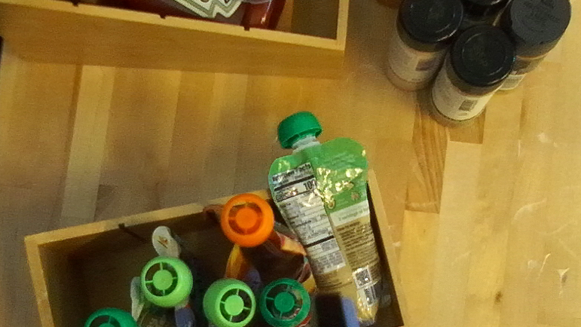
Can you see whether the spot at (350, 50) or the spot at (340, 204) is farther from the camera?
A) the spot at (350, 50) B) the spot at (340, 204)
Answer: A
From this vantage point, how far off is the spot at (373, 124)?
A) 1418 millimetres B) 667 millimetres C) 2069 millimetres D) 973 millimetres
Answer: B
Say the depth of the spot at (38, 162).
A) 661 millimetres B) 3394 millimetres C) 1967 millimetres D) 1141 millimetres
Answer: A
